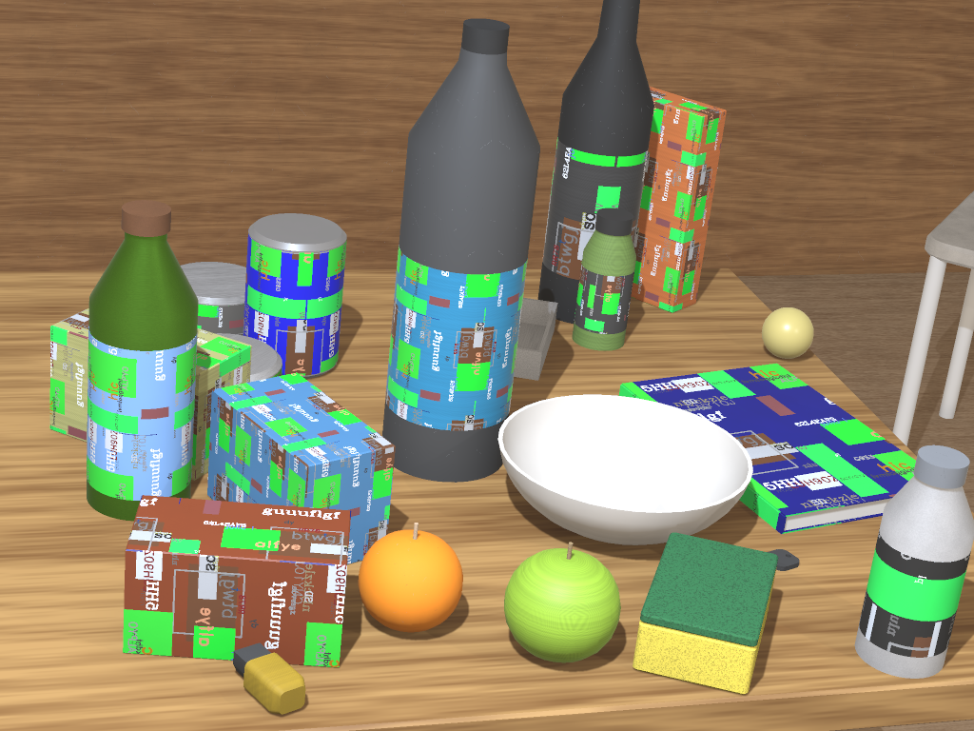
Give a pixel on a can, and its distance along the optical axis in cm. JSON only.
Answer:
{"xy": [296, 289], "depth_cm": 136.8}

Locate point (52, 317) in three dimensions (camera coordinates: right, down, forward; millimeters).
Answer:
(-344, -38, 1463)

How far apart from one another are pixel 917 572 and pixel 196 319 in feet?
1.531

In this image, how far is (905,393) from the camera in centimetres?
307.3

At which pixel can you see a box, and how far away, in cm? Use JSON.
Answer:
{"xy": [235, 580], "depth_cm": 103.0}

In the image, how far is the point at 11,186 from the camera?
3.481 m

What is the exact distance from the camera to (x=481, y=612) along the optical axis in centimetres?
112.7

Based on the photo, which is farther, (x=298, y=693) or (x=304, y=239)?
(x=304, y=239)

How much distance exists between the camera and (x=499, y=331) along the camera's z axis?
1242 mm

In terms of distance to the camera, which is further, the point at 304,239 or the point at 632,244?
the point at 632,244

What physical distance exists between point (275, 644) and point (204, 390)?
0.232 meters

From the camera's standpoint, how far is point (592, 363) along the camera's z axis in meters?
1.489

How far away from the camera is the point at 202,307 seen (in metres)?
1.441

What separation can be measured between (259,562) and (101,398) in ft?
0.642

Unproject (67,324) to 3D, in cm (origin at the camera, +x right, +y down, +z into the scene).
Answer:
(-28.7, -2.8, 126.0)

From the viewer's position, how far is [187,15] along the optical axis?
11.295ft

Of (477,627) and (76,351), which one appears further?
(76,351)

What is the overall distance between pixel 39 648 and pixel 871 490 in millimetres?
588

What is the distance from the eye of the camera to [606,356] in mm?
1504
